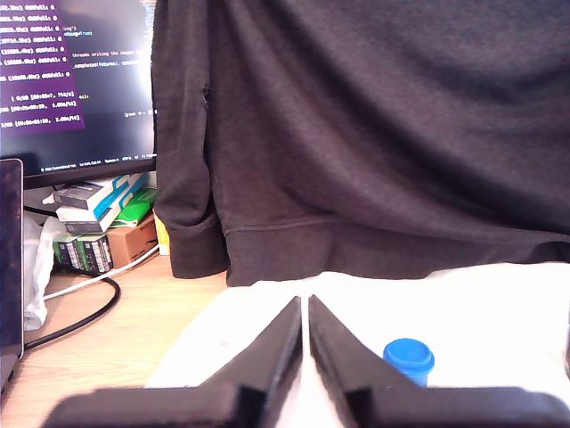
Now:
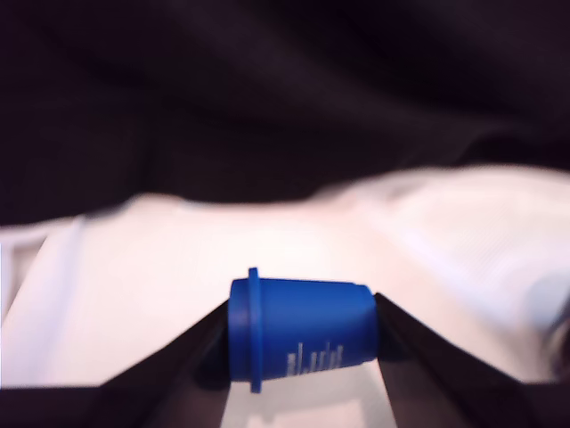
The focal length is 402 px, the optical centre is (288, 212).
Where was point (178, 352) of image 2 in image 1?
on the gripper
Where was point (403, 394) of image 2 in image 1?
on the gripper
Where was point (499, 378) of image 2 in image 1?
on the gripper
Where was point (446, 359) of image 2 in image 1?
on the gripper
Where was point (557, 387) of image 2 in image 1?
on the gripper
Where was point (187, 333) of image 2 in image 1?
on the gripper
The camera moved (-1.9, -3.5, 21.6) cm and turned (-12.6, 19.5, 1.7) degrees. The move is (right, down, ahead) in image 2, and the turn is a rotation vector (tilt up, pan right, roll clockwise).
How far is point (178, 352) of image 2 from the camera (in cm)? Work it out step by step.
Match in image 1: it moves with the camera, so can't triangulate
Depth ≈ 9.4 cm
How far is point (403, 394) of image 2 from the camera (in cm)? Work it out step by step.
Match in image 1: it moves with the camera, so can't triangulate
Depth ≈ 10.0 cm
